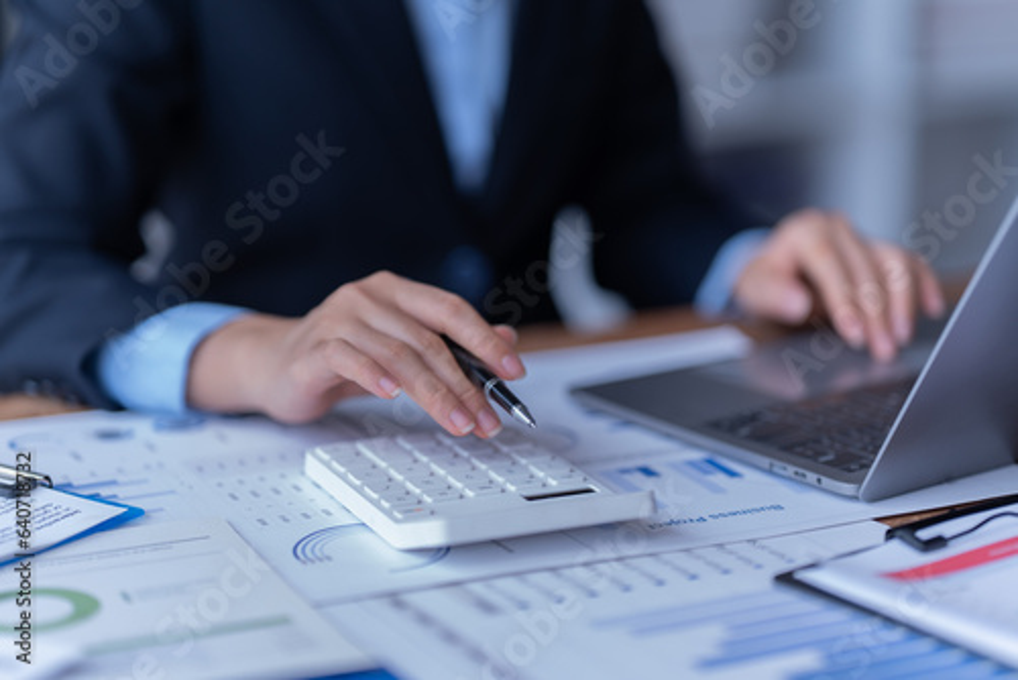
**Please report the distance between the lens and the blue dress shirt cuff @ column 159, row 357.
a: 161.7cm
b: 52.7cm
c: 76.6cm
d: 111.3cm**
d

**Taking depth into account, what's the distance between the blue dress shirt cuff @ column 159, row 357 and the white calculator @ column 463, row 489?
a: 64.9cm
b: 29.8cm
c: 13.7cm**
b

**How much jaw opening does the black pen @ column 489, row 383 require?**
1.0cm

**distance from camera to the white calculator?
a: 19.7cm
b: 89.3cm
c: 42.0cm
d: 9.3cm**
b

